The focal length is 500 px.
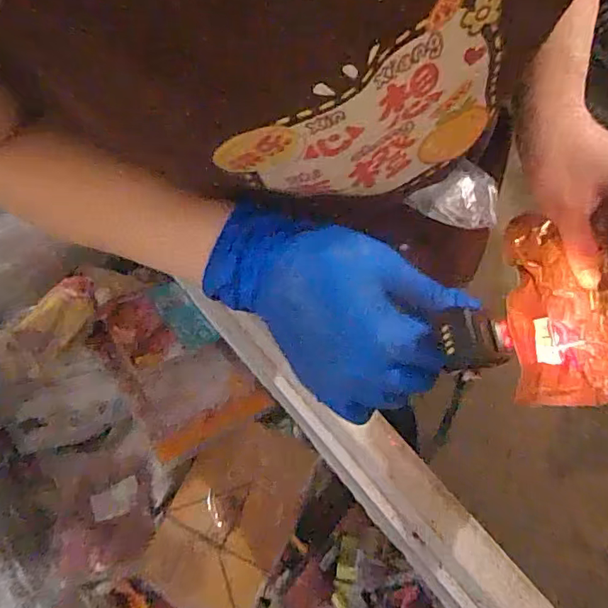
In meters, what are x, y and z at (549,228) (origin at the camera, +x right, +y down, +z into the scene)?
(0.208, -0.064, 0.425)

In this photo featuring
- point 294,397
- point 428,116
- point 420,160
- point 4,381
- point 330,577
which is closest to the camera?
point 428,116

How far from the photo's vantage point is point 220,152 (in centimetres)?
22.0

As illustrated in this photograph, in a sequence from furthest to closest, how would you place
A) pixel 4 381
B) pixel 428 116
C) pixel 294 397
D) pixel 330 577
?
pixel 330 577
pixel 4 381
pixel 294 397
pixel 428 116

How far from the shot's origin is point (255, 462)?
2.517ft

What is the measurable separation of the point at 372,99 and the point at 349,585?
0.721 metres

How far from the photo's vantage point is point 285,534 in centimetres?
74.9

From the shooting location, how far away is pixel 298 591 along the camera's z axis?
2.450 ft

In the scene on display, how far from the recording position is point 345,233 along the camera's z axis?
0.873 feet

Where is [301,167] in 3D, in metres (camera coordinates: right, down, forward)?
(-0.001, -0.066, 0.242)

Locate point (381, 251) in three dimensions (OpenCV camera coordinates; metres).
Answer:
(0.041, -0.028, 0.266)

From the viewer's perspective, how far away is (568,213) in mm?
333

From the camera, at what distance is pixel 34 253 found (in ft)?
2.324

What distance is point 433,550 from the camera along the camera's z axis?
465mm

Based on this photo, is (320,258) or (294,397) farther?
(294,397)

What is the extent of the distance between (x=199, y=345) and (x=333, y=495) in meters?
0.327

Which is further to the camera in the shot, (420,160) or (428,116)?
(420,160)

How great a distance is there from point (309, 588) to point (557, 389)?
0.512 m

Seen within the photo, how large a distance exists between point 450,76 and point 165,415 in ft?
2.052

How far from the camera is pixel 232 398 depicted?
781 millimetres

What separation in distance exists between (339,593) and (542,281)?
0.559 metres

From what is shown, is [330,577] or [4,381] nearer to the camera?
[4,381]

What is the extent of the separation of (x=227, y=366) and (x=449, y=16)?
661mm
